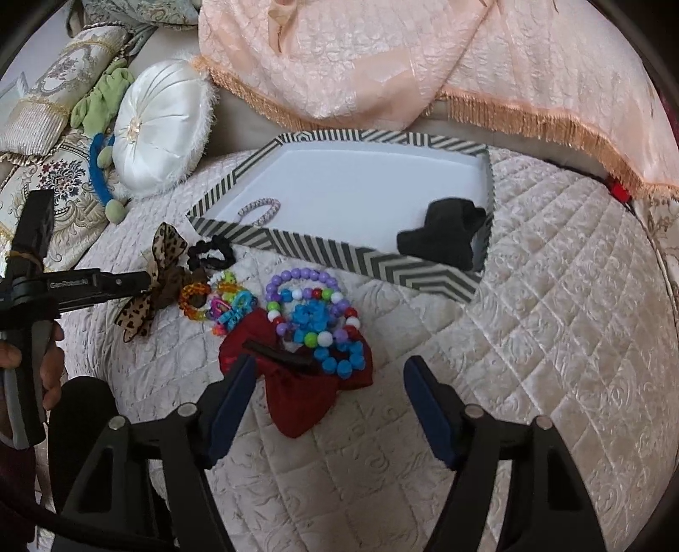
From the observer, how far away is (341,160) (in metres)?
0.34

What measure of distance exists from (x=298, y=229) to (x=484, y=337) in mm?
204

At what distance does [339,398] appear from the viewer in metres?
0.16

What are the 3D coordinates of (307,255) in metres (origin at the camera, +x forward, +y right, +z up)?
(0.229, -0.019, 0.031)

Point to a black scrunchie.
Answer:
[210, 254]

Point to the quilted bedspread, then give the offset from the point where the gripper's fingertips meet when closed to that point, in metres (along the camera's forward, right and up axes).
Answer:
[531,318], offset (0.025, 0.155, 0.015)

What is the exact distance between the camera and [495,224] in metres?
0.22

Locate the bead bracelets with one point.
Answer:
(314,314)

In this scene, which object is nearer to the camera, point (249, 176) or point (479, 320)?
point (479, 320)

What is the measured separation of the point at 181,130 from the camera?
399 mm

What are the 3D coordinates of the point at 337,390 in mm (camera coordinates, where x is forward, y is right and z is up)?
(148, 5, -60)

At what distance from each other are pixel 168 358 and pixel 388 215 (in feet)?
0.84

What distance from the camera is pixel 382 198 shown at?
26.8cm

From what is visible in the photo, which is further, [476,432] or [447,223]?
[447,223]

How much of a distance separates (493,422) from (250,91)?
0.61 meters

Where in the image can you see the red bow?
(297, 403)

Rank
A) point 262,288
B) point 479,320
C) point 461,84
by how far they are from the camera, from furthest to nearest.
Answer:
point 461,84 > point 262,288 > point 479,320

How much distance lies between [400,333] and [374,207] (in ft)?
0.48

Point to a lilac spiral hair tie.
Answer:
(260, 210)

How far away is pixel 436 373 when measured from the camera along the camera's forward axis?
15.3 centimetres

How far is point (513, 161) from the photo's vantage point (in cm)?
27.8

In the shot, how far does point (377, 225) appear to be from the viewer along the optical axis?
0.804 ft

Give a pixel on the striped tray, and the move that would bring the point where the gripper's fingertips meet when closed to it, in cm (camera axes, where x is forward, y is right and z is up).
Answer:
(340, 250), offset (7.0, 0.8, 6.7)
